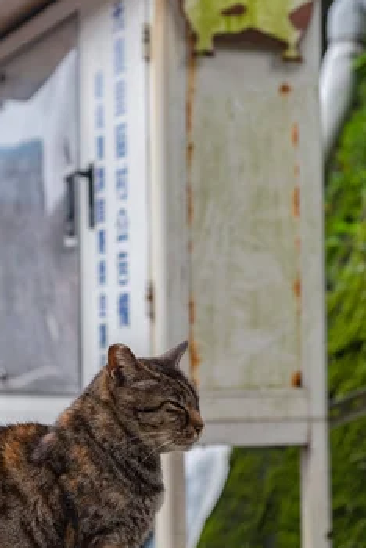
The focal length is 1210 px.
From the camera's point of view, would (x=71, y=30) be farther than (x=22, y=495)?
Yes

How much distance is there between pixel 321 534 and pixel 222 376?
28.9 inches

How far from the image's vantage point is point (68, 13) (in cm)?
494

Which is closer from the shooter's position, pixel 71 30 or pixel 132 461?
pixel 132 461

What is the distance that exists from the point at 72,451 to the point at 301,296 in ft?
5.17

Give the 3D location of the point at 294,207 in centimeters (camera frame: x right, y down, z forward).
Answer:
(43, -25, 461)

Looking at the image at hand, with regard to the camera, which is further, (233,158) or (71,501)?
(233,158)

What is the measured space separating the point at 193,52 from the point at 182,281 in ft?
2.78

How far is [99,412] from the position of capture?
329cm

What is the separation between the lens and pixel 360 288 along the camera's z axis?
6.49 meters

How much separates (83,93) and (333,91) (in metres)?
3.59

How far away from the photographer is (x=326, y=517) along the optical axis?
4608mm

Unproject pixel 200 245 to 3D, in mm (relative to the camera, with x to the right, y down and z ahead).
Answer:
(66, -106, 4409)

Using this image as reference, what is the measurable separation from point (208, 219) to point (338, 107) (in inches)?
150

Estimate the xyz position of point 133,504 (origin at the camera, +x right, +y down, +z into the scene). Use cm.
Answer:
(-13, 61, 321)

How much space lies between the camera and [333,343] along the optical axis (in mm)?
6430

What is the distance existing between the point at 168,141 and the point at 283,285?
0.72 meters

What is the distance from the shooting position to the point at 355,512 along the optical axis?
581cm

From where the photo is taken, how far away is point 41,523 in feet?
10.4

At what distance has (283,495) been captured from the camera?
605 centimetres

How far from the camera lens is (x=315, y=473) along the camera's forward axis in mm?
4607
